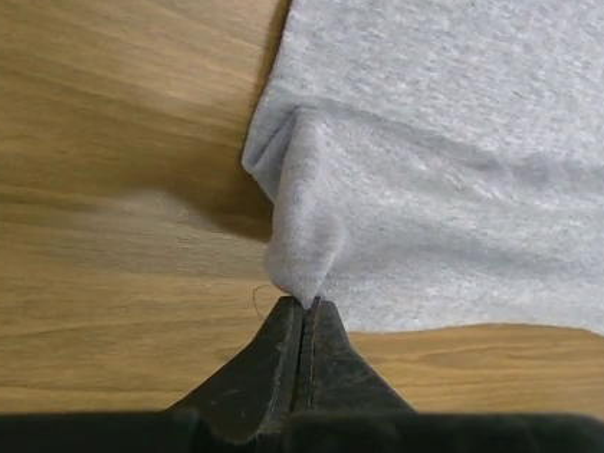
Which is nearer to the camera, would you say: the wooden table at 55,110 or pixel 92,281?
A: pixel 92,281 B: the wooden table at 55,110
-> B
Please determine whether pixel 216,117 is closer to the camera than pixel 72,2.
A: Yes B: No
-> B
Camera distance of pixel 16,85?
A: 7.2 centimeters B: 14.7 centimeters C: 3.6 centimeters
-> B
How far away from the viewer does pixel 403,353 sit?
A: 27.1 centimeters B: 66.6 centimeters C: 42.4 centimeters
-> A
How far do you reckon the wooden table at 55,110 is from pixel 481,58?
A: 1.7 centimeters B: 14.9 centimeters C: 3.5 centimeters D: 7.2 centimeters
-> B
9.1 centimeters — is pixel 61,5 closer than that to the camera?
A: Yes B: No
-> B
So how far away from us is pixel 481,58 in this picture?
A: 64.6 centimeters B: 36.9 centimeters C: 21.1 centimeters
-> C
